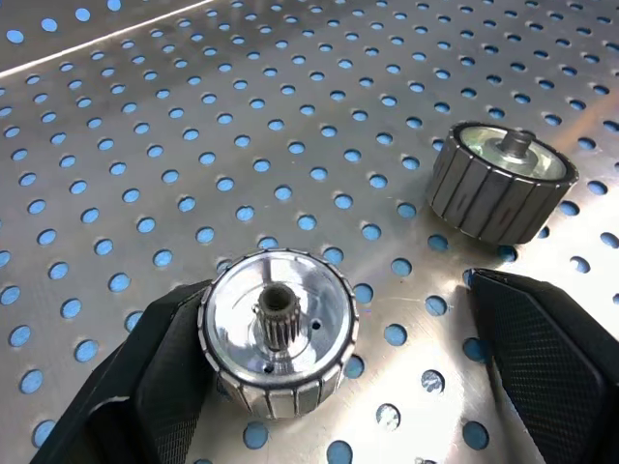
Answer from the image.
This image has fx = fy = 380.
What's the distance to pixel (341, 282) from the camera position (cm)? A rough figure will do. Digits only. 9
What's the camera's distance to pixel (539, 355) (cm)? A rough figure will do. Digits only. 7
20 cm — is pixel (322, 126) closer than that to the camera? Yes.
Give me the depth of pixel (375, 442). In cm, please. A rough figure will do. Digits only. 9
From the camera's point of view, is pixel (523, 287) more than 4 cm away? Yes.
